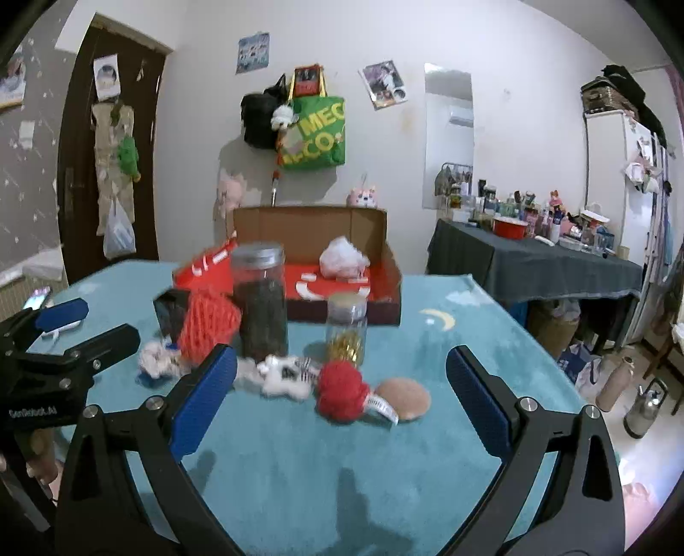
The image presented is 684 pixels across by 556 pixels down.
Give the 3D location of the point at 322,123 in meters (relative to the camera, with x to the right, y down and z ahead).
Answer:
(-0.082, -0.692, 1.091)

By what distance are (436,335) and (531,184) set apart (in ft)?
5.068

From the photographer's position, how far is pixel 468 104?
45.59 inches

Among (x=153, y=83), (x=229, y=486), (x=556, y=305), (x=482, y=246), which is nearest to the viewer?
(x=229, y=486)

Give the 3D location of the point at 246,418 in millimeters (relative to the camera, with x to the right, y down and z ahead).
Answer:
(-83, 129, 197)

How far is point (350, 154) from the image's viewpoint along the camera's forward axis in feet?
4.305

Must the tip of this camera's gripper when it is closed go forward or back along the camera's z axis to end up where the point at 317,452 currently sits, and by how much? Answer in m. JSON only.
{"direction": "forward", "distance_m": 0.042}

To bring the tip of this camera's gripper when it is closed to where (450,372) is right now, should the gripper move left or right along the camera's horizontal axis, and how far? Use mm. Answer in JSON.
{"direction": "right", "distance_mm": 46}

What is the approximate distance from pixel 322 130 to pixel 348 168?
28.8 cm

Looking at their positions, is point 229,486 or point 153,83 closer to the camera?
point 229,486

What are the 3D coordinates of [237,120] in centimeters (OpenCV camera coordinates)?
(-59.2, -88.4, 127.0)

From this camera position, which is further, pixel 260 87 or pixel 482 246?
pixel 260 87

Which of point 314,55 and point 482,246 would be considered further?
point 314,55

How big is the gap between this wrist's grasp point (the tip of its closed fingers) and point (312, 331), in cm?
22.6

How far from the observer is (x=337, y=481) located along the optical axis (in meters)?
0.145

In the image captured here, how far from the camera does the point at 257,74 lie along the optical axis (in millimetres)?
1169

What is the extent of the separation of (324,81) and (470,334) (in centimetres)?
135.8

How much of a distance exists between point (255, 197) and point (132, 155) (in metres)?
0.825

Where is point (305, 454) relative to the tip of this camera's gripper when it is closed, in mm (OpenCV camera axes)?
(-28, 104, 39)

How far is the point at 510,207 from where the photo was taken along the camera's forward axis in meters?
1.201

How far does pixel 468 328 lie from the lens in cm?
35.2

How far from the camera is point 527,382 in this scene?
22.5 centimetres

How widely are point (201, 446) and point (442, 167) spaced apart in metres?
1.505

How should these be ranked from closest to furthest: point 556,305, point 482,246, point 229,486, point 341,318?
1. point 229,486
2. point 341,318
3. point 482,246
4. point 556,305

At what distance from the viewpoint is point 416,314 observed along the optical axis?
0.398 m

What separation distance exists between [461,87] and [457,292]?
1.359 m

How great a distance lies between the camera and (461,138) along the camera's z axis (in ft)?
4.038
